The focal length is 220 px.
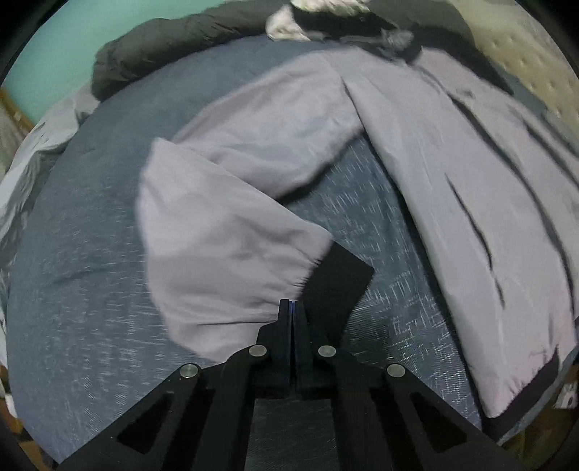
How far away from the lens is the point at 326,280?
0.428 ft

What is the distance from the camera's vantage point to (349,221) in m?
0.169

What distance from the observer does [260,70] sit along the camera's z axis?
0.329 m

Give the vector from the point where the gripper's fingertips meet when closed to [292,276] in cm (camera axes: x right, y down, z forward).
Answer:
(0.2, -1.8, 0.2)

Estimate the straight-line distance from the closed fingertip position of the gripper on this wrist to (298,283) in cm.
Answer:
1.5

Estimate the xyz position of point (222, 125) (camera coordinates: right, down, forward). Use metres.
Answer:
(-0.072, -0.135, 0.208)

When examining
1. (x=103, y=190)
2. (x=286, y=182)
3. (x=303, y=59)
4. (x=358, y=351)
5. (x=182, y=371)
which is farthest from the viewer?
(x=303, y=59)

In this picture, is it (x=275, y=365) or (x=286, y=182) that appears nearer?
(x=275, y=365)

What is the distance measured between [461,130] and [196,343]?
366 mm

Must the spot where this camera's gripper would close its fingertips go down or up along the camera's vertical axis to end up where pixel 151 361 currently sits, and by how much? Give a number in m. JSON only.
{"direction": "down", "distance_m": 0.048}

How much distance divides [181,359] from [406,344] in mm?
151

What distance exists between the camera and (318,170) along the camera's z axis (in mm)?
181

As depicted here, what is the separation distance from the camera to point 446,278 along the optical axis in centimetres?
11.9

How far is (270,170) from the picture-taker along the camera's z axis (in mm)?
167

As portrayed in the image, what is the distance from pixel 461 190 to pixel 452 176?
0.63 inches

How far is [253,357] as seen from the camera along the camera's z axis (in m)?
0.073

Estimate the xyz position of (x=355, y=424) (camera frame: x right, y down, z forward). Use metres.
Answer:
(0.018, 0.047, 0.044)

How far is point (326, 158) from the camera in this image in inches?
7.25

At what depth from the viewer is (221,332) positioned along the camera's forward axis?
124 mm

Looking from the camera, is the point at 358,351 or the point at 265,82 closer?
the point at 358,351

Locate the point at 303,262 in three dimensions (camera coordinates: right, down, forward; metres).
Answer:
(0.009, 0.008, 0.134)

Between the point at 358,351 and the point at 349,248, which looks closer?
the point at 358,351

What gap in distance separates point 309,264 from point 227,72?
0.462 m

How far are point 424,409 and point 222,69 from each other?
0.591 m

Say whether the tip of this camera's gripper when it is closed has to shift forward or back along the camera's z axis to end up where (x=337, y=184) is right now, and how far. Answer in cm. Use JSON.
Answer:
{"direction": "forward", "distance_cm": 5.6}

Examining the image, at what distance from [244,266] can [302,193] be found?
0.279 feet

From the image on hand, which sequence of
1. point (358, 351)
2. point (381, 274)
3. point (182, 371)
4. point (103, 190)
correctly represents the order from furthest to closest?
point (103, 190), point (381, 274), point (358, 351), point (182, 371)
